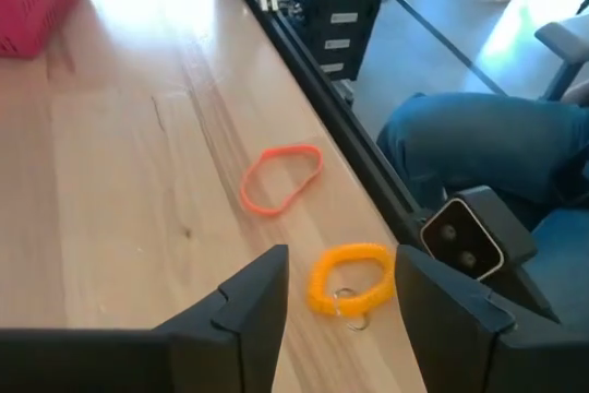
**Question:** How far away along the pointing direction is the red basket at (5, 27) from the gripper fingertips, in mm?
**Answer:** 173 mm

**Question:** need to line up on the red basket, how much each way
In mm, please.
**Answer:** Left by 222 mm and up by 85 mm

